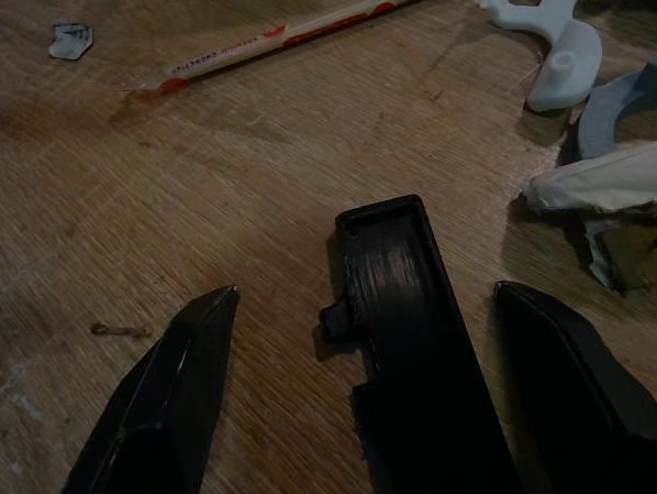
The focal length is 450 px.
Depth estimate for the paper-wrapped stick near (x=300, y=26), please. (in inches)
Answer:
6.1
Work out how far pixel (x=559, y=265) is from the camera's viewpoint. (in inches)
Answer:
4.3
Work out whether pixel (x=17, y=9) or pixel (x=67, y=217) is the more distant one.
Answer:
pixel (x=17, y=9)
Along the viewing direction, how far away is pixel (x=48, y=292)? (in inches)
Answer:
5.0
